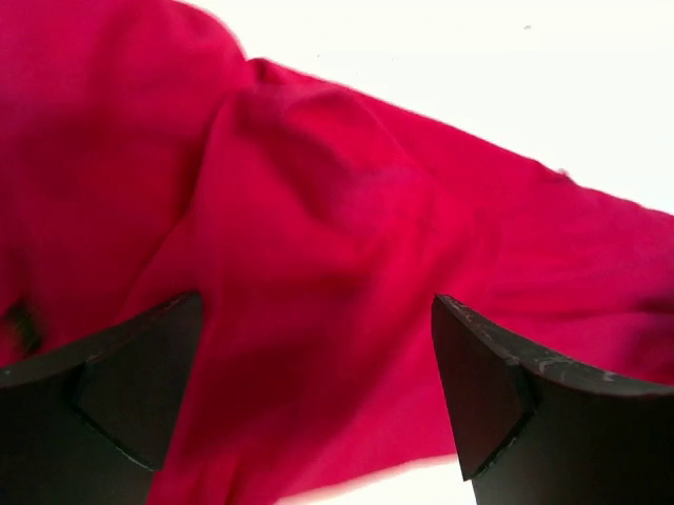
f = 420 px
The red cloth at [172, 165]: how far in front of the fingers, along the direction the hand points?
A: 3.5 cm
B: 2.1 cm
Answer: A
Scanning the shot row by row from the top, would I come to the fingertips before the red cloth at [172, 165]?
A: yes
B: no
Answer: B
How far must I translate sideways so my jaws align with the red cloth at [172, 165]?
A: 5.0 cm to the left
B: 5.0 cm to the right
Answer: A
